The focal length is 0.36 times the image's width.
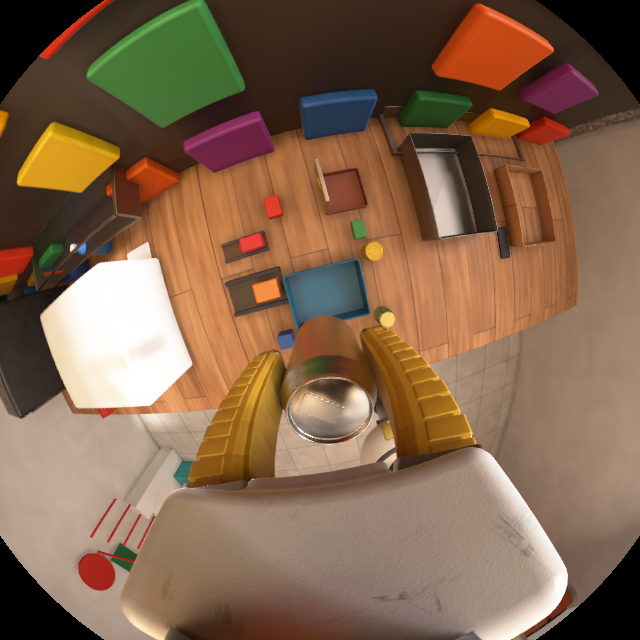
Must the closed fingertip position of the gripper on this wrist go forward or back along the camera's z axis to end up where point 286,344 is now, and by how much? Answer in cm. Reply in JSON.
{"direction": "forward", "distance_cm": 59.8}

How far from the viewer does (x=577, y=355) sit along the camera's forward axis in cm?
105.3

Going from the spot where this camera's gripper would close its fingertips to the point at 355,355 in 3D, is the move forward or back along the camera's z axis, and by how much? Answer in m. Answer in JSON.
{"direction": "back", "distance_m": 0.026}

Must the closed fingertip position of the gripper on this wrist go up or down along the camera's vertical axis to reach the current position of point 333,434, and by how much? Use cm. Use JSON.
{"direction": "down", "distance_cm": 4.1}

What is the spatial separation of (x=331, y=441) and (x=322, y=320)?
0.338 feet

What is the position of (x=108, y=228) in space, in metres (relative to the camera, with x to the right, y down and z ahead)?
(-0.766, -0.331, 0.547)

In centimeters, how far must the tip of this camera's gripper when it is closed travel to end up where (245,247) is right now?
61.1

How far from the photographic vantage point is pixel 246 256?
28.68 inches

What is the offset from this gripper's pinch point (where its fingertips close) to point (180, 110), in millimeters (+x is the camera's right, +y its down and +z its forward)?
(-314, -496, 133)

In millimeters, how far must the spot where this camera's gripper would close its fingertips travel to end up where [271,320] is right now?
662

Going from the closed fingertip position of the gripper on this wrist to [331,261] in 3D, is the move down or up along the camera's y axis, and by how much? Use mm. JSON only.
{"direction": "up", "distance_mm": 222}

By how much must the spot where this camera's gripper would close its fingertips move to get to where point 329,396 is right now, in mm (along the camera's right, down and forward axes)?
(3, 13, -44)

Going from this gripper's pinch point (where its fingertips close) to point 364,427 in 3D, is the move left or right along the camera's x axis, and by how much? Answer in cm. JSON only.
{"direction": "right", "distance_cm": 2.4}

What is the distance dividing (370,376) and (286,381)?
49 millimetres

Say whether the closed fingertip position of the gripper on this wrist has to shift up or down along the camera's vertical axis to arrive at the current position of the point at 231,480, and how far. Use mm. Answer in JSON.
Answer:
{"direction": "down", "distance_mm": 22}

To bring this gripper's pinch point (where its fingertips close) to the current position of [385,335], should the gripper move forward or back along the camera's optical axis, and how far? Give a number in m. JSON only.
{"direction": "back", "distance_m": 0.027}

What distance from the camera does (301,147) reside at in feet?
2.12

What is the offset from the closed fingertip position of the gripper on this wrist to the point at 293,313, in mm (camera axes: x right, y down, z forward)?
(-85, -49, 551)

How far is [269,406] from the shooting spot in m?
0.12
